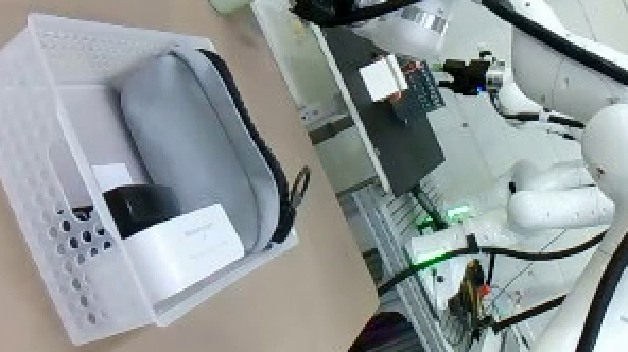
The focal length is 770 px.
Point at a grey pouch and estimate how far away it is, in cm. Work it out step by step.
Pixel: (200, 145)
Opposite edges: (142, 64), (281, 241)
Apparent size = √((281 − 142)² + (241 − 64)²) = 225 px
Real size ≈ 19.6 cm
Distance = focal length × real size / apparent size = 770 × 19.6 / 225 = 67.1 cm
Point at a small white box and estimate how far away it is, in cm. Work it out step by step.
Pixel: (181, 251)
Opposite edges: (170, 219), (201, 281)
Apparent size = √((201 − 170)² + (281 − 219)²) = 69 px
Real size ≈ 4.8 cm
Distance = focal length × real size / apparent size = 770 × 4.8 / 69 = 53.6 cm
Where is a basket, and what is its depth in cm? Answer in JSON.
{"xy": [45, 98], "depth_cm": 44.0}
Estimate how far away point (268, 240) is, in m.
0.647
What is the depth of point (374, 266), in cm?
227.0
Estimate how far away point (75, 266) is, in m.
0.463
